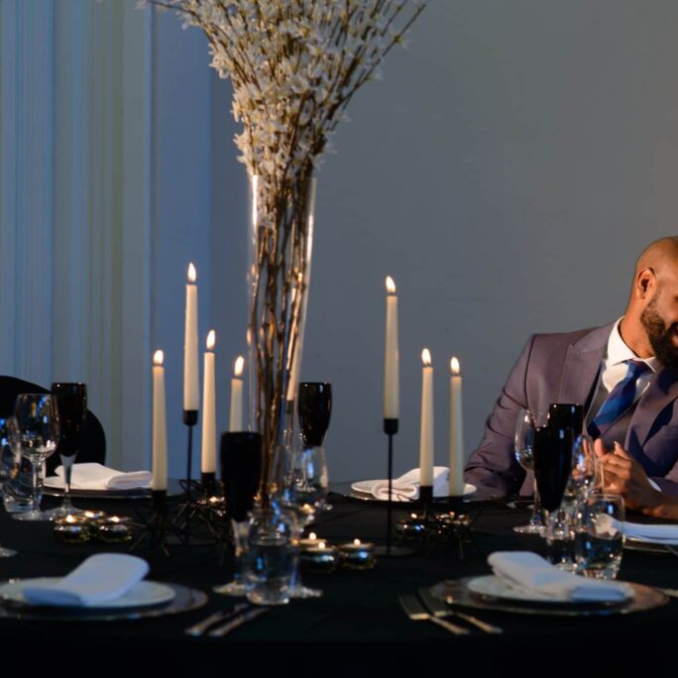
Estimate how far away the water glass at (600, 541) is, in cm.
379.2
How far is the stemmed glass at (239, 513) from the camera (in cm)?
363.7
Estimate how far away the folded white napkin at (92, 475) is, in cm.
463.8
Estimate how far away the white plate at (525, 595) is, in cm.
353.6
